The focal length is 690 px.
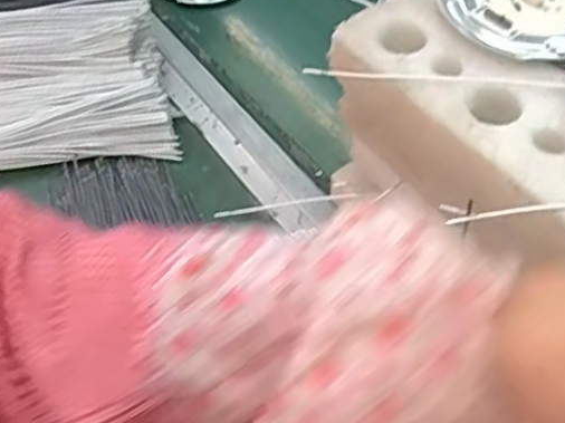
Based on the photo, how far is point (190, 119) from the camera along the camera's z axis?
1.904ft

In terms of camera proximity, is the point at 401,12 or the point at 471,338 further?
the point at 401,12

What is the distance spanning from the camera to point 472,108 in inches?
13.56

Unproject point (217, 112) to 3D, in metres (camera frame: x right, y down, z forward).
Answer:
(-0.055, -0.085, 0.583)

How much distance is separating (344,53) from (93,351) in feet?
0.711

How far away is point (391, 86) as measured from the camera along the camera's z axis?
0.363m

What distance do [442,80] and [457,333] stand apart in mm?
189

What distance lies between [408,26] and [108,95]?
27.1 cm

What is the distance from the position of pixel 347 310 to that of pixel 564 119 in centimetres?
18.7

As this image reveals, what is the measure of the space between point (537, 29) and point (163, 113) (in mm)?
298

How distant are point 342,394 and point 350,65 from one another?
0.712 ft

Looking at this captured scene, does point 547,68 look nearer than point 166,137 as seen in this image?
Yes

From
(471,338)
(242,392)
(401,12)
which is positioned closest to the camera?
(471,338)

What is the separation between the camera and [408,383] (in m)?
0.202

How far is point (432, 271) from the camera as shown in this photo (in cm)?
20.3

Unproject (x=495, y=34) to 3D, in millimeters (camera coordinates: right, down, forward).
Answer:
(117, -98, 369)

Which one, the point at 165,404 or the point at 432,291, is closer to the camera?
the point at 432,291

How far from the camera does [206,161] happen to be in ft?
1.815

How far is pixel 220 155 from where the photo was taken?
1.839 ft

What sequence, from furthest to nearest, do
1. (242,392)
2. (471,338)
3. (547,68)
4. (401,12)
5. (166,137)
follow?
1. (166,137)
2. (401,12)
3. (547,68)
4. (242,392)
5. (471,338)

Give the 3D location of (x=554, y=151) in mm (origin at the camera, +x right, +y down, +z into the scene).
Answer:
(129, -29, 324)

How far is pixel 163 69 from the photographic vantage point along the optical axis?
614 mm

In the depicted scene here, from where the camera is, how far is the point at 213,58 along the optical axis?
642 mm
